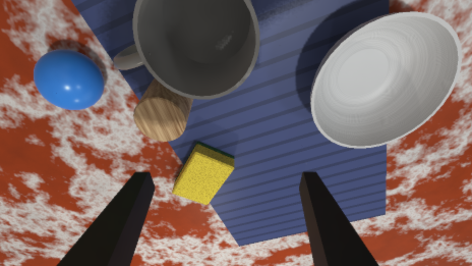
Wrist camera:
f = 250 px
how far the spot at pixel (405, 92) from gripper fingers
Use centimetres.
24.2
For the next grasp on the bowl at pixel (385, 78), shift left or shift right?
right
right of the claw: the spot at pixel (21, 11)? True or false?
False
Report fingertip-to-mug range. Use centimetres.
17.1
